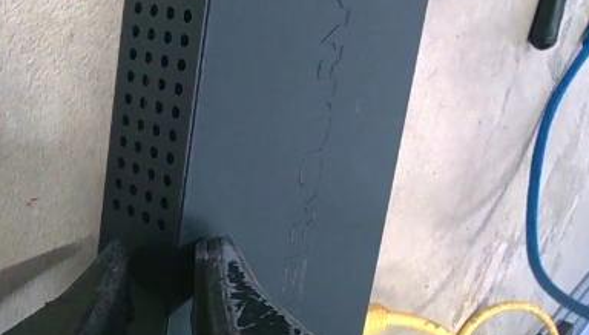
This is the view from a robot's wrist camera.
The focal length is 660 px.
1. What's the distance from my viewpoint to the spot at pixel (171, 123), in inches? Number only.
5.4
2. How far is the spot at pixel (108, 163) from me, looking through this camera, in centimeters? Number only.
14.9
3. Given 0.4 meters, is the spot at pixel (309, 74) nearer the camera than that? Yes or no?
Yes.
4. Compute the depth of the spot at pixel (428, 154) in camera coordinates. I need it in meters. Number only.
0.306
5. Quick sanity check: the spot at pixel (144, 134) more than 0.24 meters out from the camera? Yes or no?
No.
